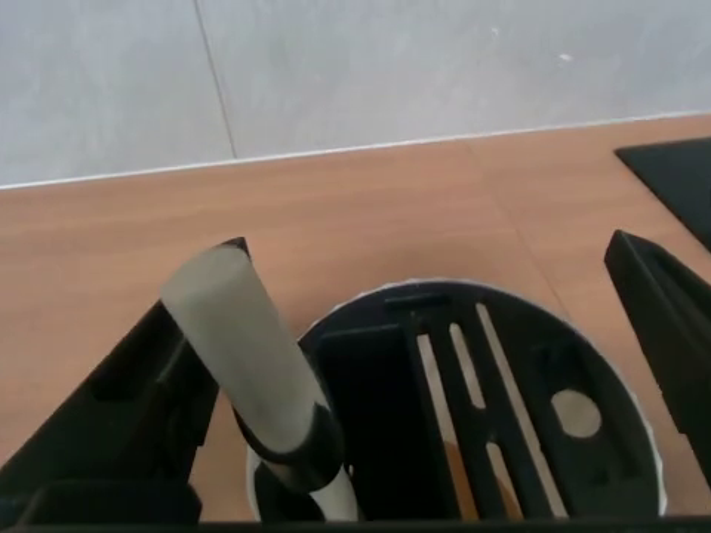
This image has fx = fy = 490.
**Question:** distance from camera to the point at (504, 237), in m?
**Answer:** Roughly 0.531 m from the viewpoint.

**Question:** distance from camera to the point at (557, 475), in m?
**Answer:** Roughly 0.151 m from the viewpoint.

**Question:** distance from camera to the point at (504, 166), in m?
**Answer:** Roughly 0.636 m from the viewpoint.

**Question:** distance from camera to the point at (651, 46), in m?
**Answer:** Roughly 0.639 m from the viewpoint.

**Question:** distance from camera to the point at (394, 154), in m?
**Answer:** Roughly 0.644 m from the viewpoint.

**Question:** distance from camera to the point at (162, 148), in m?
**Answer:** Roughly 0.638 m from the viewpoint.

